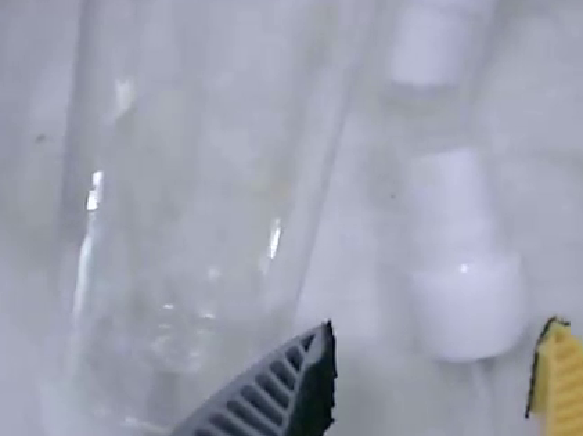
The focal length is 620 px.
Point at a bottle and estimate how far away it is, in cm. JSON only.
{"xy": [223, 24], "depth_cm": 13.8}
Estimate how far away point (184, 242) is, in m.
0.155
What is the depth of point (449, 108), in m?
0.137
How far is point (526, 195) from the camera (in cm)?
14.0
